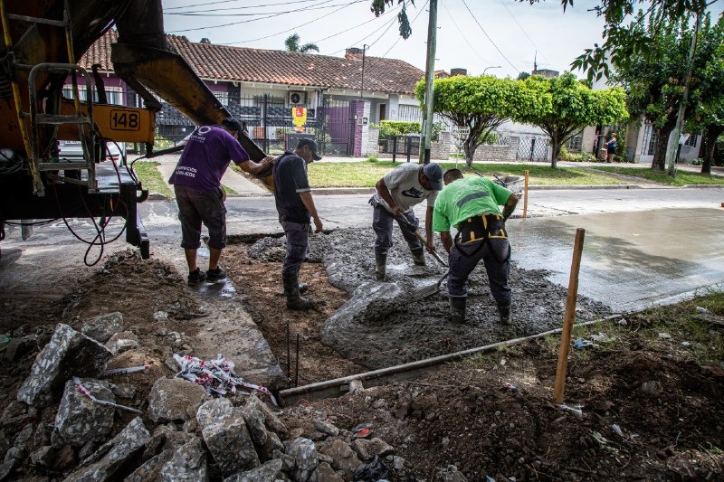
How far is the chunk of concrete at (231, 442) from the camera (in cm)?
238.3
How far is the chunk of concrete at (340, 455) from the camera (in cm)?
267.8
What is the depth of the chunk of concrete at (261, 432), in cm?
255.1
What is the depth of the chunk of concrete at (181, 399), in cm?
277.7
